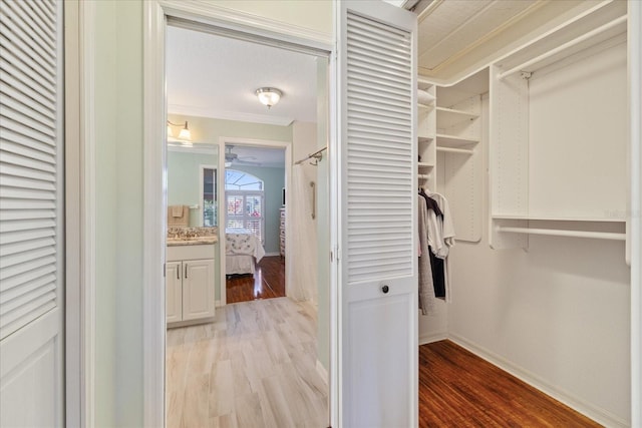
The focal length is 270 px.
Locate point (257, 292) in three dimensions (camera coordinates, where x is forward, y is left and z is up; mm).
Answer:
(3881, 929, -1141)

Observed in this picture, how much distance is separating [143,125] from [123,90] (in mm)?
156

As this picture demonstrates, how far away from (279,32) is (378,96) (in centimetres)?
55

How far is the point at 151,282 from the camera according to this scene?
3.52 feet

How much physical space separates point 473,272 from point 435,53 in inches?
76.8

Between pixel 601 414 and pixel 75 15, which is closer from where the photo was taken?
pixel 75 15

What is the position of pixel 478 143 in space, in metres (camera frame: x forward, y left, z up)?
(2.31, -1.37, 0.61)

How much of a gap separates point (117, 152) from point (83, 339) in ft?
2.22

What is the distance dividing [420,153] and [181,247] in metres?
2.56

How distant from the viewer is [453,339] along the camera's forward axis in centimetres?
255

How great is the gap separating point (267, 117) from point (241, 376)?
9.71ft

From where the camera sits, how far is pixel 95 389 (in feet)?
2.97

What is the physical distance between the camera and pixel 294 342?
244 centimetres

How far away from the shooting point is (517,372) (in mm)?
2025

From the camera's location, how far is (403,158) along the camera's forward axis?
1.34 m

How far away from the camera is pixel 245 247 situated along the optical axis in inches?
176

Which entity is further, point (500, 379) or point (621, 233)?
point (500, 379)

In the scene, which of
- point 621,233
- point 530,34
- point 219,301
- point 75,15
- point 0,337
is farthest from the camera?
point 219,301

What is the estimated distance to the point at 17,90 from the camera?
0.64 metres

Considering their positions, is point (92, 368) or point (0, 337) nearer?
point (0, 337)

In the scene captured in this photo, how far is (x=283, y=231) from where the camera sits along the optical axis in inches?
256

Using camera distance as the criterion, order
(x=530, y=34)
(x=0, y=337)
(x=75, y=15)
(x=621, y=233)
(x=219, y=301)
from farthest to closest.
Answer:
(x=219, y=301) → (x=530, y=34) → (x=621, y=233) → (x=75, y=15) → (x=0, y=337)

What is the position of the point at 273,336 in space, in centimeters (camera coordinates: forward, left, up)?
(257, 46, -118)
